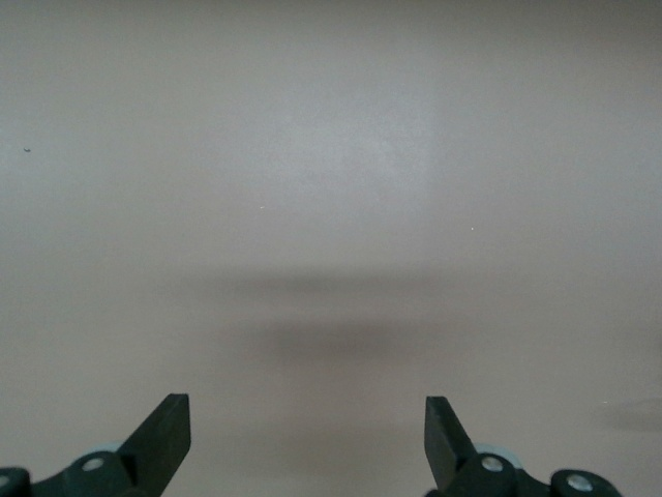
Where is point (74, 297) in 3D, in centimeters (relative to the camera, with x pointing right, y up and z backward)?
(-35.4, -6.1, -54.2)

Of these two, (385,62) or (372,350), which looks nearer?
(385,62)

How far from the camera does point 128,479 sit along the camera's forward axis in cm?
10.1

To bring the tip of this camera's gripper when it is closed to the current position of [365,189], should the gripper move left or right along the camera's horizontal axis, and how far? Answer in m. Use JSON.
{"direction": "right", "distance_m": 0.051}

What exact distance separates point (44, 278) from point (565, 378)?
0.725 m

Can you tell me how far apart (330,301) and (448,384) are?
7.86 inches

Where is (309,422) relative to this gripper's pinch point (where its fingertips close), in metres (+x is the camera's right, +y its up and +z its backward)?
(-0.024, -0.176, -0.396)

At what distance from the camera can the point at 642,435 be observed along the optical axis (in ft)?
1.826

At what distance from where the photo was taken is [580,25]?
0.493 meters

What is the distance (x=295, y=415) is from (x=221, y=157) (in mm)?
364

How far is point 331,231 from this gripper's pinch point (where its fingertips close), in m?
0.375

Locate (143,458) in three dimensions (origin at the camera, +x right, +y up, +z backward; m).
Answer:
(-0.056, -0.060, -0.116)

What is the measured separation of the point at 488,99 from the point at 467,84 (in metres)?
0.034

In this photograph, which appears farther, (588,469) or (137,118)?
(588,469)

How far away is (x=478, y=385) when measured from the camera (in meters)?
0.550

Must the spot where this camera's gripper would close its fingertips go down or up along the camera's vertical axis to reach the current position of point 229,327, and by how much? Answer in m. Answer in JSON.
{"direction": "down", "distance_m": 0.039}

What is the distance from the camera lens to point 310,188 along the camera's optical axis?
1.710 feet

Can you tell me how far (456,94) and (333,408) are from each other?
1.469 ft

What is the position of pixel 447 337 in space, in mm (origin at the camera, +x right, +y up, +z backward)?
(153, -114, -543)

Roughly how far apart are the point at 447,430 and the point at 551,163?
0.493 metres

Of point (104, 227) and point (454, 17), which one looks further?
point (104, 227)

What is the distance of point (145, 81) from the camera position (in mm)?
507

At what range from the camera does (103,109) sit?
1.679 feet

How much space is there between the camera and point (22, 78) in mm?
509

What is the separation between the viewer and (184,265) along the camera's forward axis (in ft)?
1.757
